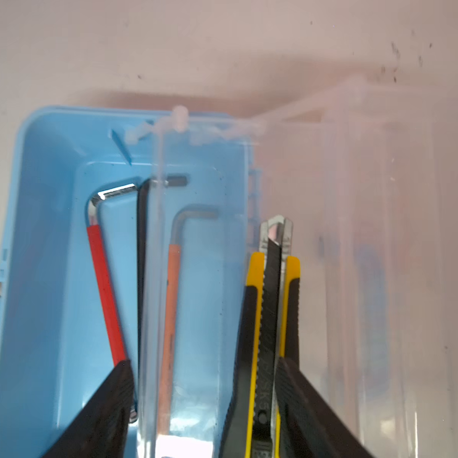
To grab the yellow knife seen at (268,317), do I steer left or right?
right

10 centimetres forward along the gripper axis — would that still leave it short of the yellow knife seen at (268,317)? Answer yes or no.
No.

